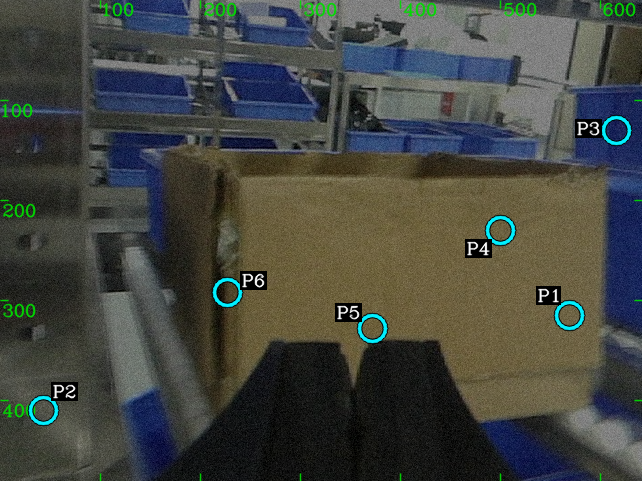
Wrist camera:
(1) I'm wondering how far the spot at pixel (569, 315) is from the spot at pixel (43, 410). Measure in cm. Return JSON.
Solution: {"result_cm": 39.5}
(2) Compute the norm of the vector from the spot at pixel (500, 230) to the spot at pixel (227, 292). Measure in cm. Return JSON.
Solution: {"result_cm": 21.5}
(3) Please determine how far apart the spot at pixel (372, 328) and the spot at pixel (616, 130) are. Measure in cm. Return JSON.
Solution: {"result_cm": 106.2}
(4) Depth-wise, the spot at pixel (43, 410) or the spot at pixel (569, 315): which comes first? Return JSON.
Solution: {"result": "spot at pixel (43, 410)"}
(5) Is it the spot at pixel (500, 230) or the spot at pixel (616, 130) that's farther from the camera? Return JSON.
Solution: {"result": "spot at pixel (616, 130)"}
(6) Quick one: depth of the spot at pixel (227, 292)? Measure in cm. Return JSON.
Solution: {"result_cm": 46.9}
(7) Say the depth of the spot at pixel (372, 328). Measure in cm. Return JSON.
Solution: {"result_cm": 48.1}
